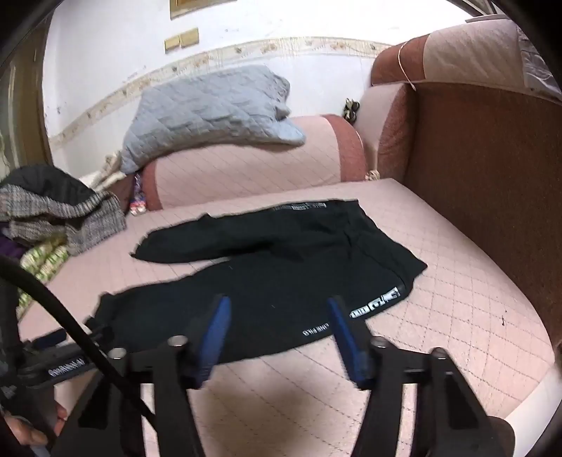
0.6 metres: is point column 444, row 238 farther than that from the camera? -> no
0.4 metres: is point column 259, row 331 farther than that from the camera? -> no
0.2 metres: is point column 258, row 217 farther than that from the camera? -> yes
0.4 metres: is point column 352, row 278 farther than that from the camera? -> no
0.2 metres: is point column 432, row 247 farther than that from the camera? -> yes
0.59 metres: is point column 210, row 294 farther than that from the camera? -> no
